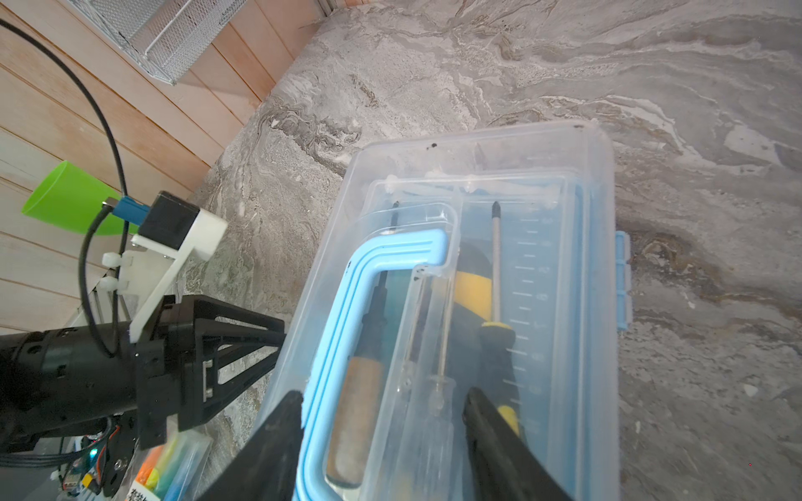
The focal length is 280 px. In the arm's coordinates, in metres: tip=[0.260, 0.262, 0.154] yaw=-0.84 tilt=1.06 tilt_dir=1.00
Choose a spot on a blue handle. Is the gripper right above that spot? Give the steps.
Blue handle: at (399, 251)
Where the gripper would land: (462, 411)
Error right in the image ≈ -0.001 m
Error up in the image ≈ 0.069 m
Image right, in the arm's axes = (cos(yaw), sin(yaw)) = (cos(-0.84), sin(-0.84)) = (0.667, -0.745)
Image up, in the arm's axes = (-sin(yaw), cos(yaw)) = (0.745, 0.667)
Move = error right * image right + error up * image up = -0.001 * (0.667, -0.745) + 0.069 * (0.745, 0.667) = (0.051, 0.047) m
Goal = tip + move = (0.260, 0.262) + (0.051, 0.047) = (0.311, 0.309) m
Length of the move = sqrt(0.051^2 + 0.047^2) = 0.069 m
Lined up (within 0.02 m)? 0.069 >= 0.02, so no
